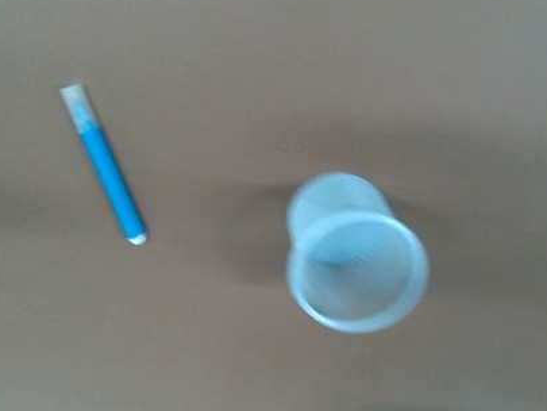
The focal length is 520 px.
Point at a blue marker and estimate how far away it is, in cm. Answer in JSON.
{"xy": [106, 164], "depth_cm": 40.6}
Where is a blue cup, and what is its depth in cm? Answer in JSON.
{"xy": [357, 253], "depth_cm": 43.6}
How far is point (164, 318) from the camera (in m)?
0.474
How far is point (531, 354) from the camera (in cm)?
49.3
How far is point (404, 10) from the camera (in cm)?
36.9
